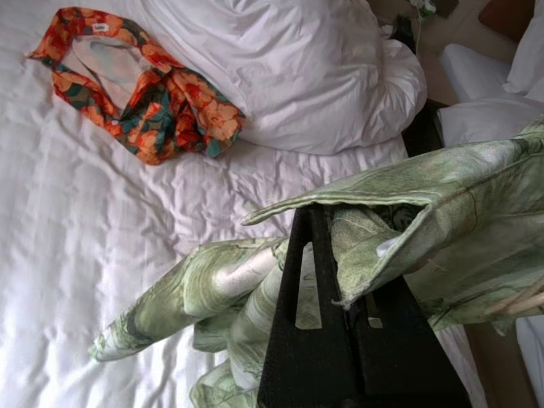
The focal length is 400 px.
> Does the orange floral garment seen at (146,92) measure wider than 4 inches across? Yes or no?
yes
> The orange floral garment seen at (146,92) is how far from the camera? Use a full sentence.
The orange floral garment seen at (146,92) appears at a camera distance of 79.1 centimetres.
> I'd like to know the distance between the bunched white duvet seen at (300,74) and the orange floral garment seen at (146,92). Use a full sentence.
A straight line from the bunched white duvet seen at (300,74) to the orange floral garment seen at (146,92) would be 34.0 centimetres long.
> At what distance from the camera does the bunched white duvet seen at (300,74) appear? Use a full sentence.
Relative to the camera, the bunched white duvet seen at (300,74) sits at a depth of 90.5 centimetres.
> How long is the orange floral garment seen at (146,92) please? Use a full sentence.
At full length, the orange floral garment seen at (146,92) measures close to 44.8 centimetres.
